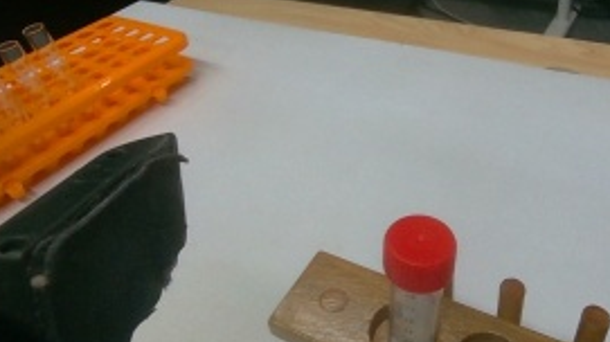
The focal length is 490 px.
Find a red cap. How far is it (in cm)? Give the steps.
Position in the image: (419, 237)
Edges: (419, 214), (419, 291)
Apparent size = 291 − 214 = 77 px
Real size ≈ 2.2 cm
Distance = focal length × real size / apparent size = 490 × 2.2 / 77 = 14.0 cm
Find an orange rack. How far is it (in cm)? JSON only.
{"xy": [124, 68], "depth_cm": 41.1}
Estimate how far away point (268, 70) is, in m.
0.478
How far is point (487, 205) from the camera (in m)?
0.315
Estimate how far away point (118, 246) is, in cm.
6.9
